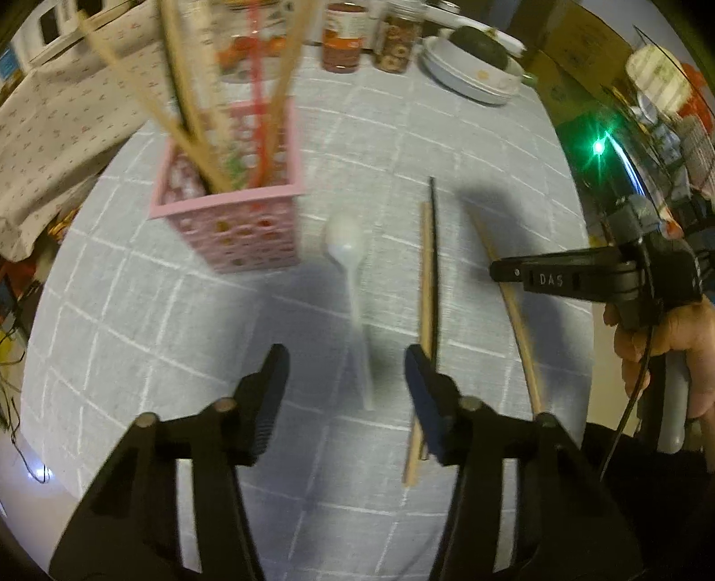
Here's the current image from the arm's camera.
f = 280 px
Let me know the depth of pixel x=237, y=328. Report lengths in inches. approximately 7 inches
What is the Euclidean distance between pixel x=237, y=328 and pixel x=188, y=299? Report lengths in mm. approximately 47 millimetres
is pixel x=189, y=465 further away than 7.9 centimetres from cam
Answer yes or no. yes
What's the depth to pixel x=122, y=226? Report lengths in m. approximately 0.19 metres
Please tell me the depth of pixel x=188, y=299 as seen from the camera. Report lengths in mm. approximately 182 millimetres
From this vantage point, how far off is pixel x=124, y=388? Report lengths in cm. approximately 15 centimetres
